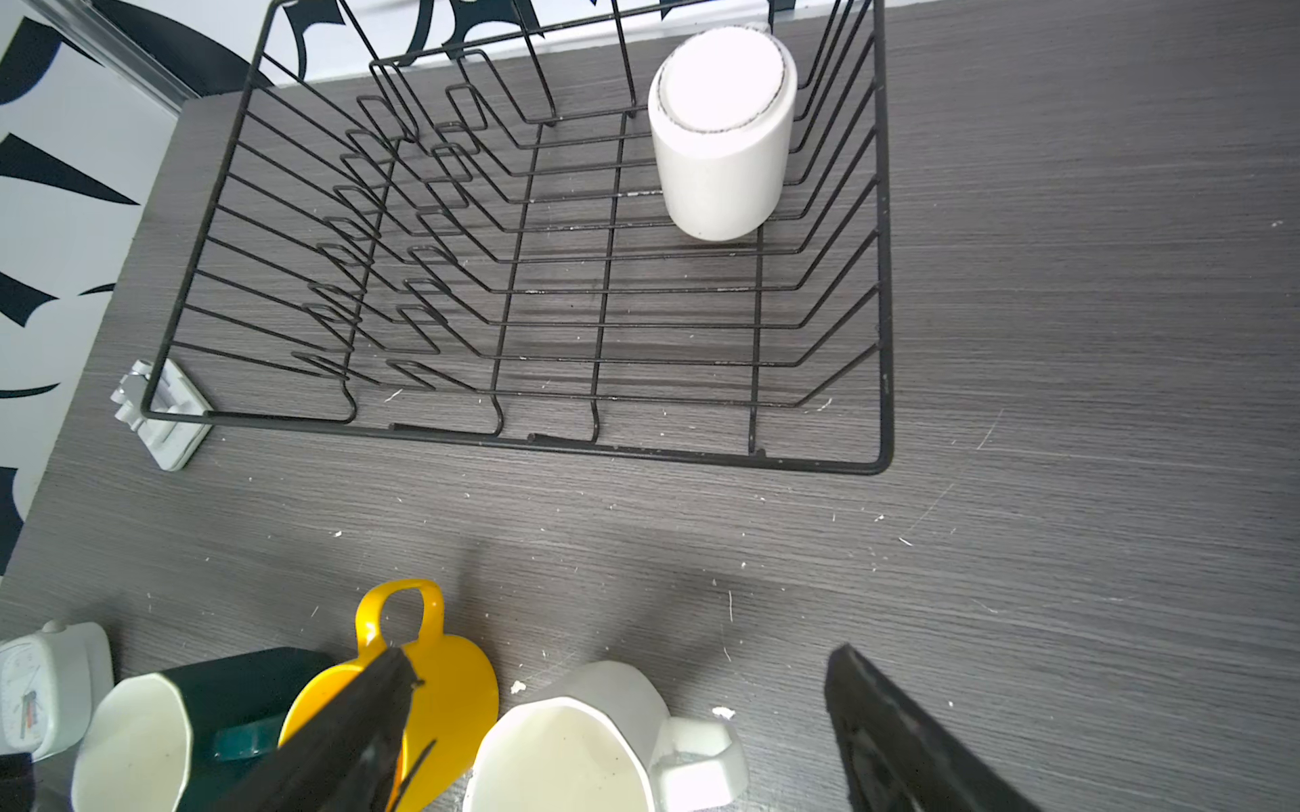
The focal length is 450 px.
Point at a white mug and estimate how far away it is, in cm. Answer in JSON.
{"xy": [724, 86], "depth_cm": 25.1}
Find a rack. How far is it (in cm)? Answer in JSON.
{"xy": [525, 306], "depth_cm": 37.8}
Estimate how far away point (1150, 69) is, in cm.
30.1
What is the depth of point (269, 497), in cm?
40.3
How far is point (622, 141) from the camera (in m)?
0.387
